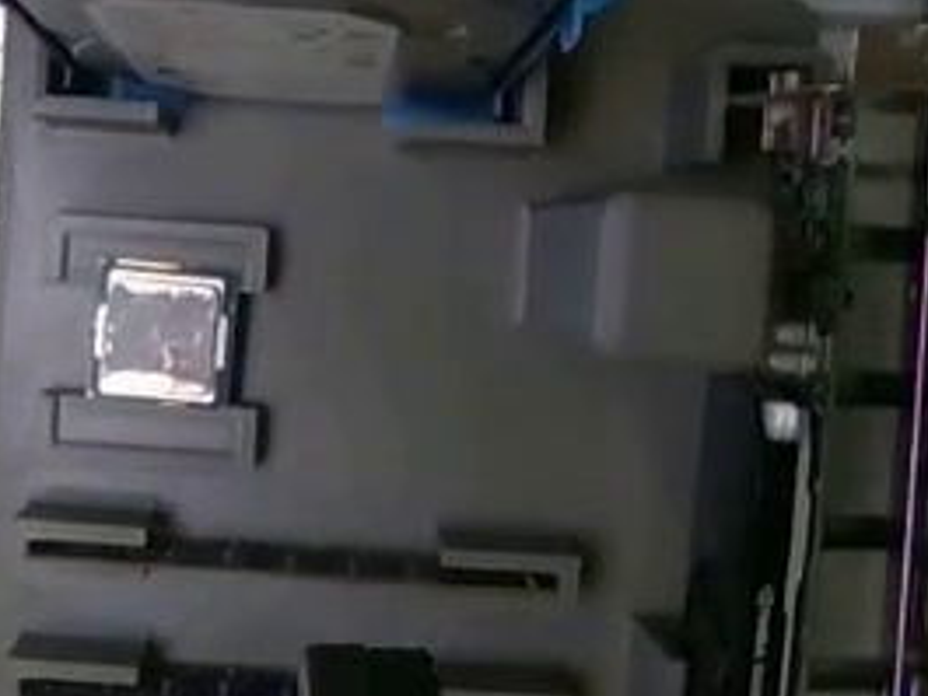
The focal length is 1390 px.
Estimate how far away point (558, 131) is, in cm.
36.8
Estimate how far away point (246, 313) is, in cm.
36.9
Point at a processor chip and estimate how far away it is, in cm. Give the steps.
Position in the image: (166, 320)
Edge pixels: (159, 400), (166, 267)
Size in the image = sqrt((166 - 159)^2 + (400 - 267)^2) = 133 px
Physical size ≈ 3.4 cm
Distance from the camera = focal length * physical size / size in the image = 1390 * 3.4 / 133 = 35.5 cm
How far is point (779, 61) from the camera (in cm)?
32.9
